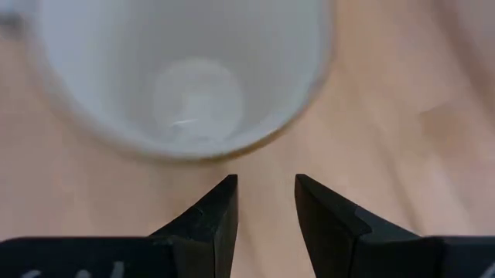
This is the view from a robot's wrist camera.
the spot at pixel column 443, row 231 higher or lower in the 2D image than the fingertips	Lower
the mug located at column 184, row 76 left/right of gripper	Left
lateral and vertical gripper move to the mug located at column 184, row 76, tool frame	Left: 5.8 cm, up: 3.4 cm
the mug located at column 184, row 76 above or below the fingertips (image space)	Above
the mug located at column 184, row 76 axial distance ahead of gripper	10.2 cm
